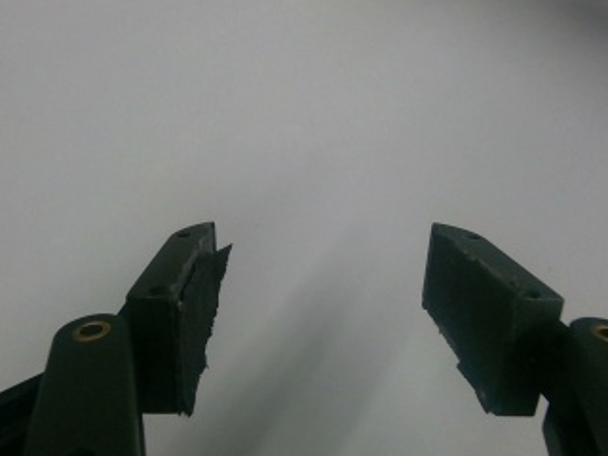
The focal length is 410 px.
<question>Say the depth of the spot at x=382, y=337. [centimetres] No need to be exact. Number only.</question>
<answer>17</answer>
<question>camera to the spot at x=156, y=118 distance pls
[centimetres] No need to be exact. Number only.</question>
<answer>21</answer>
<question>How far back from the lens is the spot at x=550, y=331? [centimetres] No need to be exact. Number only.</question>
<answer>7</answer>
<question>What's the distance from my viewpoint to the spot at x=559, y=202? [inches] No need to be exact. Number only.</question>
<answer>9</answer>
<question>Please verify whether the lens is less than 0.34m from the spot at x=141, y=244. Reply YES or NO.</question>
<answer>YES</answer>
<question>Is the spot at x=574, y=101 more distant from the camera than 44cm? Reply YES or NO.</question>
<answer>NO</answer>
